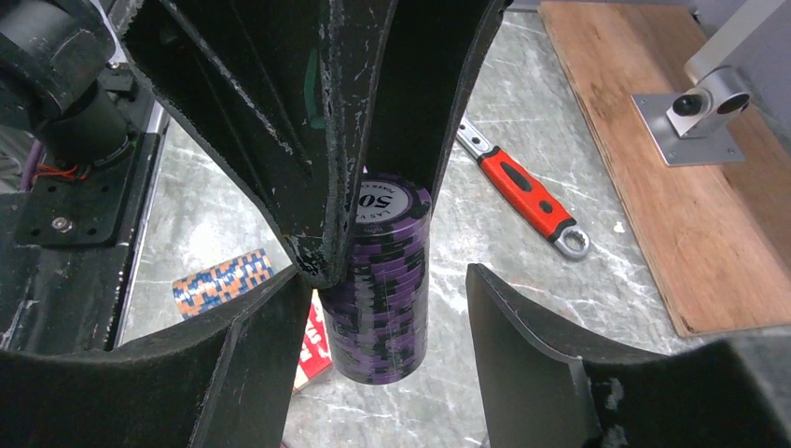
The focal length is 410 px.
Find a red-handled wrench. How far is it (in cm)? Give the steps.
Pixel: (522, 190)
Edges: (509, 201), (533, 177)
Span in pixels = √((533 − 509)² + (201 − 177)²) = 34 px
Physical span ≈ 3.4 cm
Depth = focal length × physical span ÷ span in pixels = 410 × 3.4 ÷ 34 = 41.0 cm
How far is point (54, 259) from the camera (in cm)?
31.6
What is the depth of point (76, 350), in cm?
28.8
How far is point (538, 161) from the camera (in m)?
0.422
